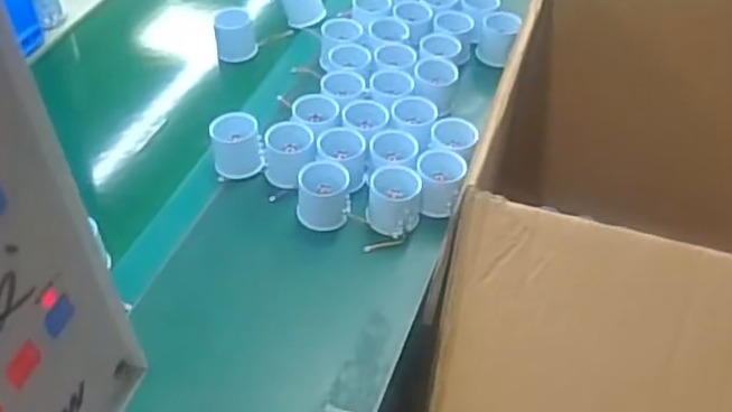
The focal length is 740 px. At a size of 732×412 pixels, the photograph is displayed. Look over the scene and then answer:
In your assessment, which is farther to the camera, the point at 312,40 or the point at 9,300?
the point at 312,40

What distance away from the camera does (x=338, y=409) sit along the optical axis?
0.630 m

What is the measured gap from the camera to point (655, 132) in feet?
3.938

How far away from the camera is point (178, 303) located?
0.716 metres

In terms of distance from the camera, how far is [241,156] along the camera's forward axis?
818 millimetres

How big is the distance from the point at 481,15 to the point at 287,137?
0.368 m

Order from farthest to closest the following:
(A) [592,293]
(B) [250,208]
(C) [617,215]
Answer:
(C) [617,215] > (B) [250,208] > (A) [592,293]

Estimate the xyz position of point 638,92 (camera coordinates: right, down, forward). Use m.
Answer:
(0.442, -0.184, 1.202)

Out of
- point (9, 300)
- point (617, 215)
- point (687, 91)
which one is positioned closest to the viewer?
point (9, 300)

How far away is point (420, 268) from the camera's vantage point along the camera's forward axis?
74.6 centimetres

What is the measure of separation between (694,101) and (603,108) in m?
0.144

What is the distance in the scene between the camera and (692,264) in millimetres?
538

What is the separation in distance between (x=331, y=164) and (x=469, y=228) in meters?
0.222

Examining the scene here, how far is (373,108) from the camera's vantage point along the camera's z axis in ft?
2.799

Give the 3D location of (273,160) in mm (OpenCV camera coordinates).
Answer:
(-102, -50, 815)

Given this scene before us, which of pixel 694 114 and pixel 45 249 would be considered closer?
pixel 45 249

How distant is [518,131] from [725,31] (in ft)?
1.175

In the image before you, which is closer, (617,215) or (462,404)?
(462,404)

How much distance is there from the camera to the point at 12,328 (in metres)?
0.220

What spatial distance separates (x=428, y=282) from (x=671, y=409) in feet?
0.822

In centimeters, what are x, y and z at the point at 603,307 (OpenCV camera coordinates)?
(18.0, 7.7, 56.2)

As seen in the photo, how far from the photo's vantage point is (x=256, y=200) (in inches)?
31.34

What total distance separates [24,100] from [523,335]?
45.6cm
